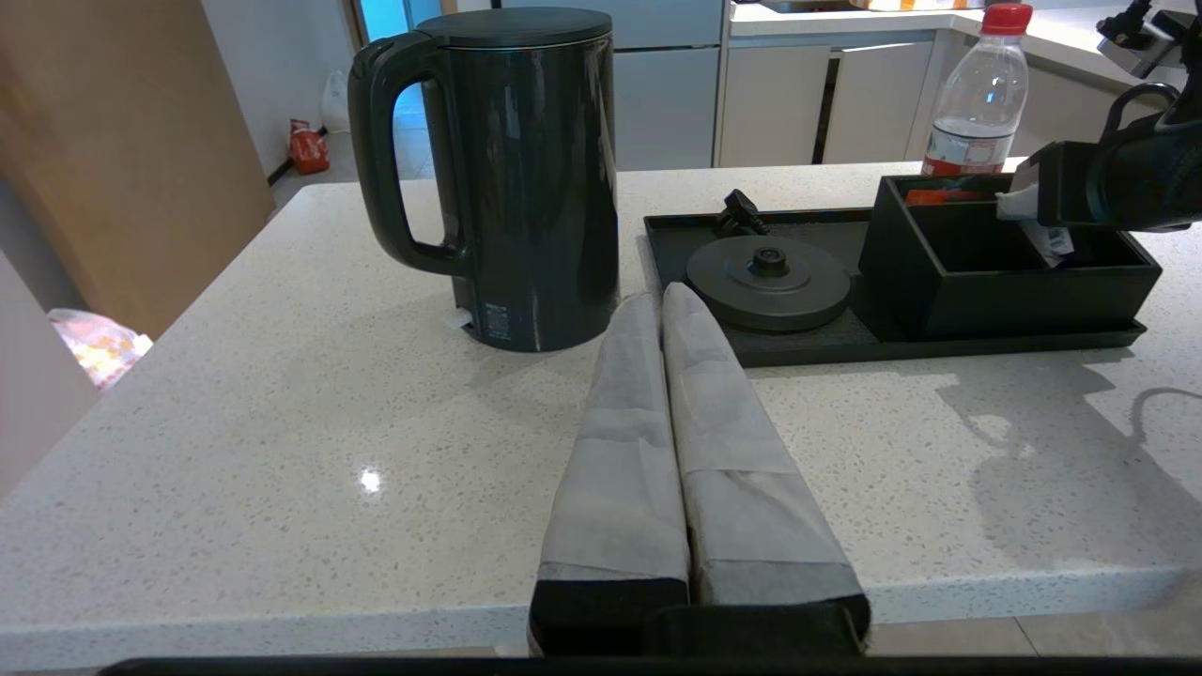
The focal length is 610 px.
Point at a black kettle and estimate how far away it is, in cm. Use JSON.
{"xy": [525, 177], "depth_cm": 40.2}
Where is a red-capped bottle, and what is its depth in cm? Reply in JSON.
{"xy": [978, 93], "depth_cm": 49.5}
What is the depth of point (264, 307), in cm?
54.2
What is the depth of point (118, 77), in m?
1.867
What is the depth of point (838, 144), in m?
1.986
